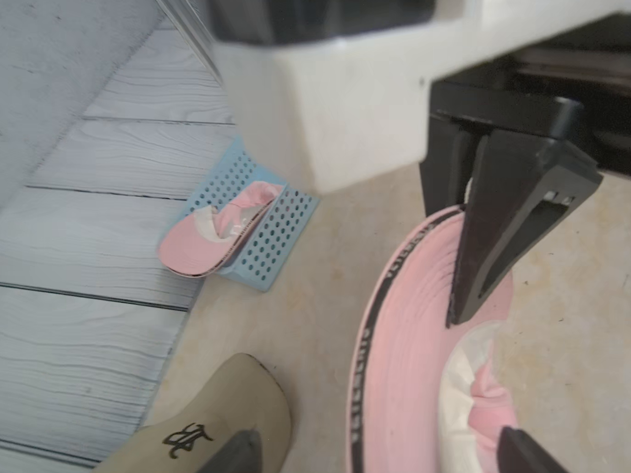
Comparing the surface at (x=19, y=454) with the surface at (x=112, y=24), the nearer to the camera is the surface at (x=19, y=454).
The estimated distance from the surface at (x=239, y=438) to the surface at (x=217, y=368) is 0.409 meters.
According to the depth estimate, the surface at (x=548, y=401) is 0.243 meters from the camera.
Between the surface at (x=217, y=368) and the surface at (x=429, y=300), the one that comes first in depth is the surface at (x=429, y=300).
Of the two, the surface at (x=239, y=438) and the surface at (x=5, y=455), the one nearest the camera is the surface at (x=239, y=438).
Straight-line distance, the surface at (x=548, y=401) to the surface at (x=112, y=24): 0.755 meters.
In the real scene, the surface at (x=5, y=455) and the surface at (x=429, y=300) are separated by 0.518 meters, point to point.
